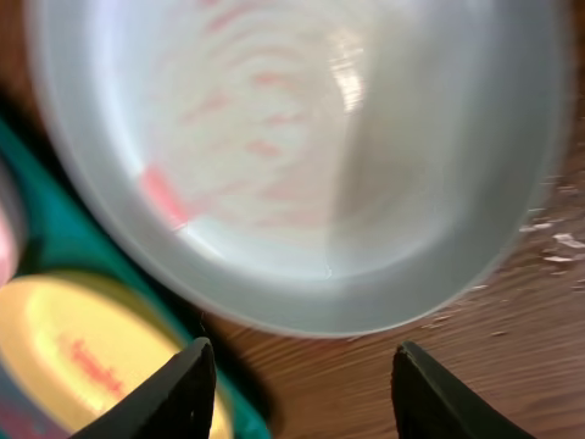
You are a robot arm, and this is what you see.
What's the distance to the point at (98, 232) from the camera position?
206 mm.
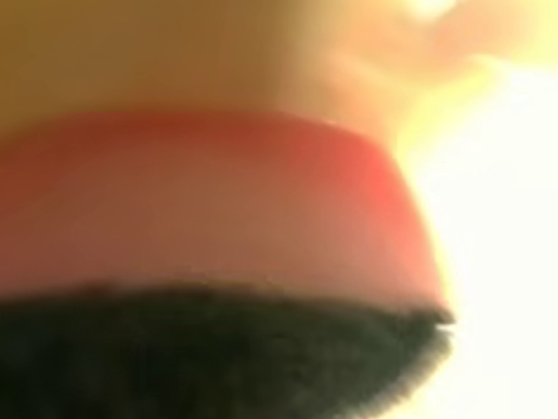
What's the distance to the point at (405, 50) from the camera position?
87 mm.
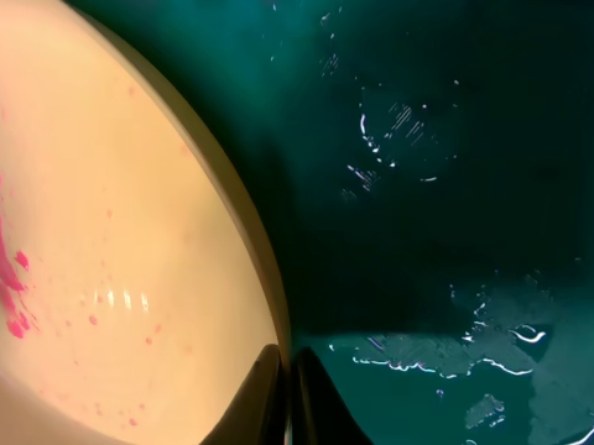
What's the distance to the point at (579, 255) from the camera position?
76 mm.
